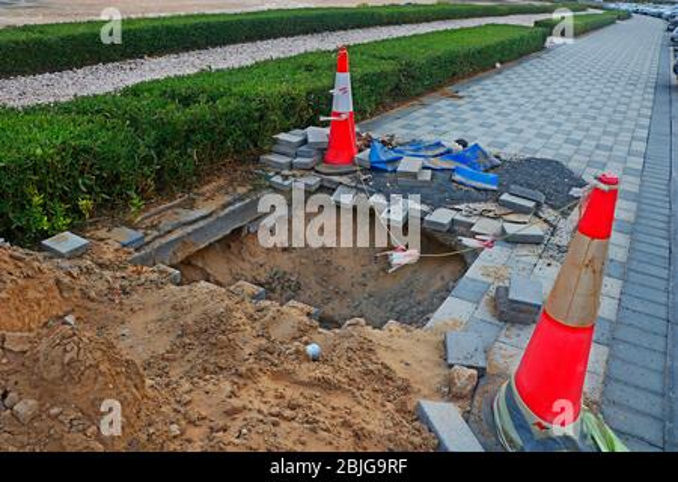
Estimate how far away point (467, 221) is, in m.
4.98
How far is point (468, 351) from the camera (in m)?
3.19
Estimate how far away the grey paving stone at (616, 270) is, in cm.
449.0
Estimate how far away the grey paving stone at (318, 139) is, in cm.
602.3
